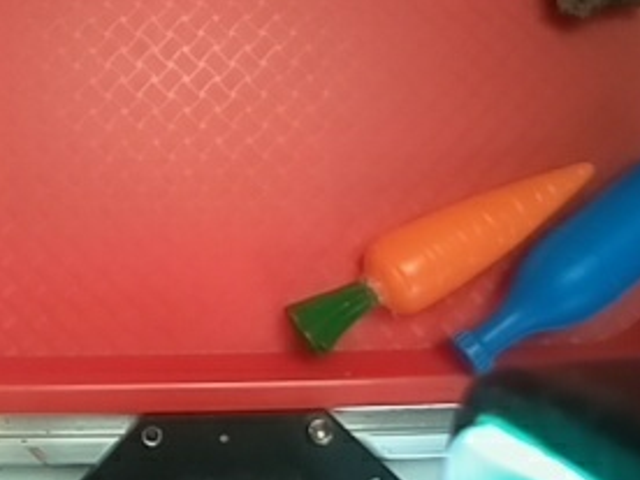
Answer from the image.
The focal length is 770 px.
Q: What's the length of the vector from the spot at pixel (89, 24) to the spot at pixel (253, 66), in cm?
A: Close to 7.2 cm.
Q: What's the length of the vector from the spot at pixel (381, 170) to the spot at pixel (40, 19), in cm?
A: Close to 15.8 cm.
Q: What's the length of the vector from the spot at pixel (439, 8) to the spot at pixel (240, 1), in cm?
A: Close to 8.7 cm.
Q: Depth estimate for the spot at pixel (335, 390), please. Use cm.
A: Around 30.3 cm.
Q: Find the depth of the spot at pixel (253, 66). Use cm.
A: 32.3 cm from the camera.
Q: I'm checking: the spot at pixel (381, 170) further than 20 cm from the camera? Return a boolean.
A: True
Q: Looking at this photo, what's the depth of the spot at pixel (89, 24), in cm?
A: I'd say 31.0 cm.
